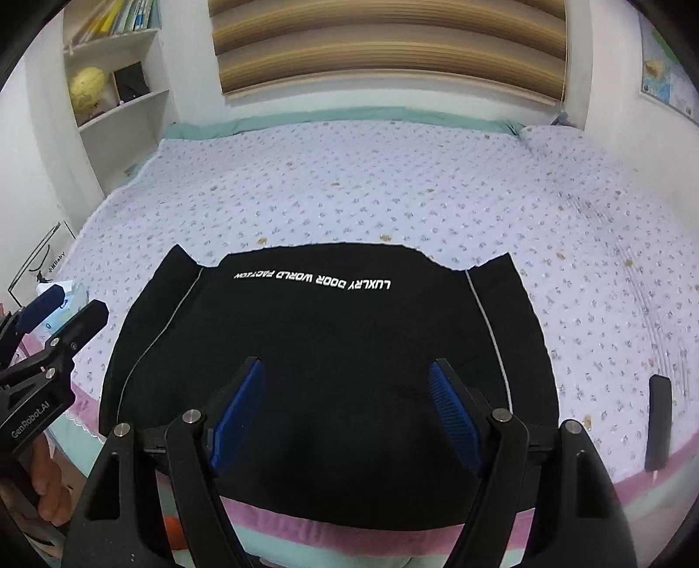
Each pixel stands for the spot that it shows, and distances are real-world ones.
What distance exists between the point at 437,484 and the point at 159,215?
0.799 meters

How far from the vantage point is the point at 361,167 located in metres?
0.634

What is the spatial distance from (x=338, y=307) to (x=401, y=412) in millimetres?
107

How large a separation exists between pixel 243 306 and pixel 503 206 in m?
0.533

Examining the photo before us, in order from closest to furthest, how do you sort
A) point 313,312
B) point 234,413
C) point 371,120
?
point 234,413 < point 313,312 < point 371,120

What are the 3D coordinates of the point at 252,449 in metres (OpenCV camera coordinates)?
(-0.071, 0.117, 0.164)

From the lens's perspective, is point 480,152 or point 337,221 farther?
point 480,152

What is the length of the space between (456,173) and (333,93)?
23.77 inches

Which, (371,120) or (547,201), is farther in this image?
(371,120)

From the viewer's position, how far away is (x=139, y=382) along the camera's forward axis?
20.2cm

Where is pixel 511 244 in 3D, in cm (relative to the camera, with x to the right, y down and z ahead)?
(28.8, -8.0, 41.2)

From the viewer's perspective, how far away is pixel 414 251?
0.954ft

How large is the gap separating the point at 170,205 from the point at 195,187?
92 mm

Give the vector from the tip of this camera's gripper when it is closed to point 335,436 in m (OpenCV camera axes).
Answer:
(-0.011, 0.069, 0.045)

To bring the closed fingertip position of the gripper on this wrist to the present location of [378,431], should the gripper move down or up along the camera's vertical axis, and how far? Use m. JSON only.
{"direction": "down", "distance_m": 0.067}

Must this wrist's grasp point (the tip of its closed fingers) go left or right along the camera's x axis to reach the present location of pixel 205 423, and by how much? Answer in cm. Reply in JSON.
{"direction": "left", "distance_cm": 4.6}

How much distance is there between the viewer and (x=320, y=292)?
0.837 ft

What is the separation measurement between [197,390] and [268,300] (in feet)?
0.354

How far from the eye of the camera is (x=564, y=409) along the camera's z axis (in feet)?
0.719

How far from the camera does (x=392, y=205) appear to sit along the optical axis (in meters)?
0.515

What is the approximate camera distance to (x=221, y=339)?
0.741 feet

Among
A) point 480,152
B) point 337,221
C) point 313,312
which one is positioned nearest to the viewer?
point 313,312

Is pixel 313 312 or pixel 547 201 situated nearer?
pixel 313 312

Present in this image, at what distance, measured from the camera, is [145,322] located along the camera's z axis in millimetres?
270

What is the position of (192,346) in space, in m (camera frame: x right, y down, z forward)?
(-0.151, 0.055, 0.226)

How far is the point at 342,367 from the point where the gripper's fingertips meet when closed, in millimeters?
86

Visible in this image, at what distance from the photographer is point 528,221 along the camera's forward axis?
1.484ft
